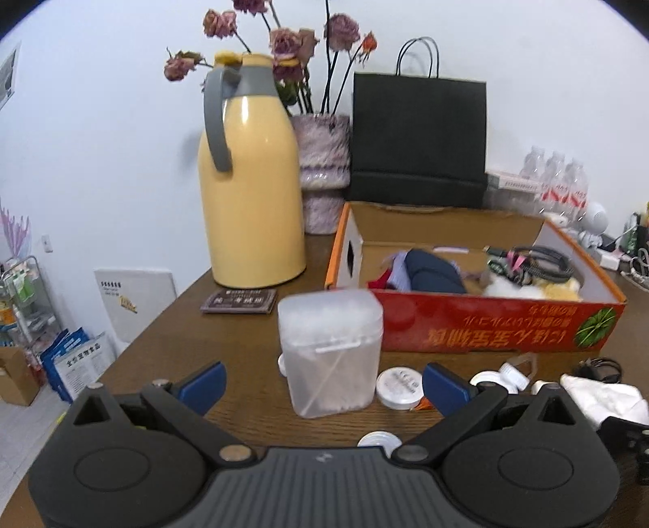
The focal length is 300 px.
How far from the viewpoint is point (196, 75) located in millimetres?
562

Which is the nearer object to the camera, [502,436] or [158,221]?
[502,436]

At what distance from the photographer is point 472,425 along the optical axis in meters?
0.069

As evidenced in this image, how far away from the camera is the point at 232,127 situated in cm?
30.1

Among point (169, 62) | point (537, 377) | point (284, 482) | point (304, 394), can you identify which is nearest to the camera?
point (284, 482)

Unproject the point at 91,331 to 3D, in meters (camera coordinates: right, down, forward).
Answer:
(-1.109, 0.179, 1.108)

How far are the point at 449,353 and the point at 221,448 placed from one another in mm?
248

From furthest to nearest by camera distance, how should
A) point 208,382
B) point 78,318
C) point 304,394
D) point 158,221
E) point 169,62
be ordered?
point 78,318 > point 158,221 > point 169,62 > point 304,394 > point 208,382

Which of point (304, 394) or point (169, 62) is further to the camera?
point (169, 62)

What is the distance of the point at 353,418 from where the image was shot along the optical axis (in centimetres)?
20.9

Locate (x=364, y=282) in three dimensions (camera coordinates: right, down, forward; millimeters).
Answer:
(49, -15, 369)

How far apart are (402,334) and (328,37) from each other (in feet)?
1.520

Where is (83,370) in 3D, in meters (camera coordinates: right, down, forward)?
(-1.035, 0.328, 0.954)

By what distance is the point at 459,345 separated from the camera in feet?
0.840

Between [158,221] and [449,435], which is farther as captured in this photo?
[158,221]

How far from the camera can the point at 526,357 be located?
24.0cm

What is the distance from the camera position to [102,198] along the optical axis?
0.772m

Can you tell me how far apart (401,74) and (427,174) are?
251 mm

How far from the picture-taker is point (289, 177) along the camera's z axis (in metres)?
0.364

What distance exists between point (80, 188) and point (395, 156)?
3.424 feet

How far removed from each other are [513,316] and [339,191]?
422 millimetres

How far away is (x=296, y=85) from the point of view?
0.436 metres

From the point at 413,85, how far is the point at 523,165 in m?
0.323
